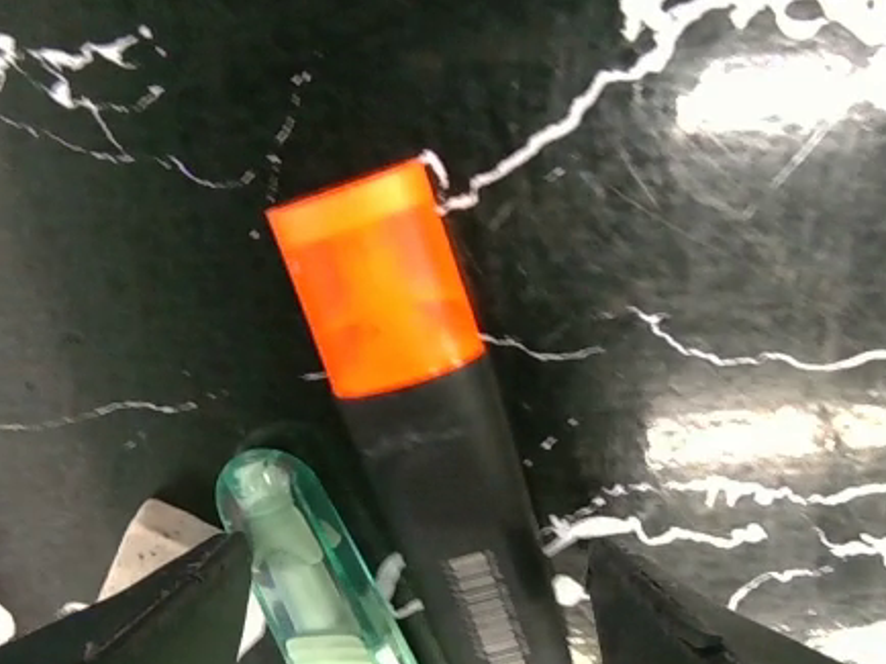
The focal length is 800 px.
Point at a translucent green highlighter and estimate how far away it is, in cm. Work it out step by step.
Pixel: (343, 644)
Edges: (284, 657), (391, 605)
Span in the image = sqrt((391 - 284)**2 + (657 - 605)**2) = 119 px
Actual span ~ 2.3 cm
Distance from the camera = focal length * actual span / span in the image = 800 * 2.3 / 119 = 15.5 cm
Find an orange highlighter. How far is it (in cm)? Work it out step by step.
Pixel: (421, 462)
Edges: (366, 467), (506, 417)
Span in the image = sqrt((506 - 366)**2 + (467 - 417)**2) = 149 px
Actual span ~ 2.6 cm
Distance from the camera = focal length * actual span / span in the image = 800 * 2.6 / 149 = 14.0 cm
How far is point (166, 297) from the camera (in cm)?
14.5
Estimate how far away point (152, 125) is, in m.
0.134
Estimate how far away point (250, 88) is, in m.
0.131
